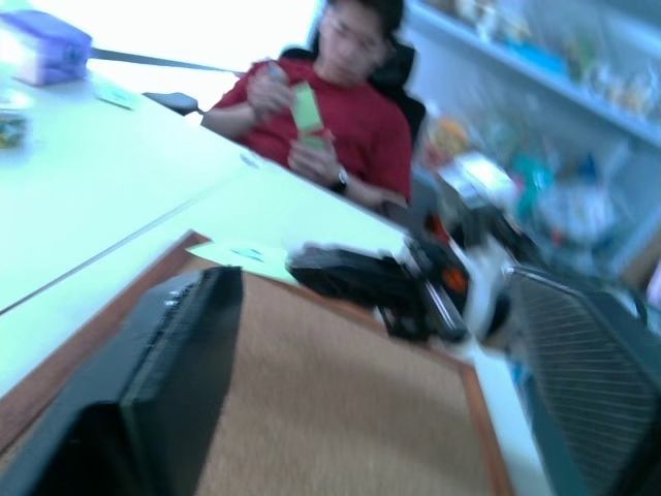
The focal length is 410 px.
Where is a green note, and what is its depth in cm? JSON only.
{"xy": [304, 109], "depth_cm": 84.2}
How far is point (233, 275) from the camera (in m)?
0.098
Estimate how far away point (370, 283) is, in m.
0.247
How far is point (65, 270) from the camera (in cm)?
28.4
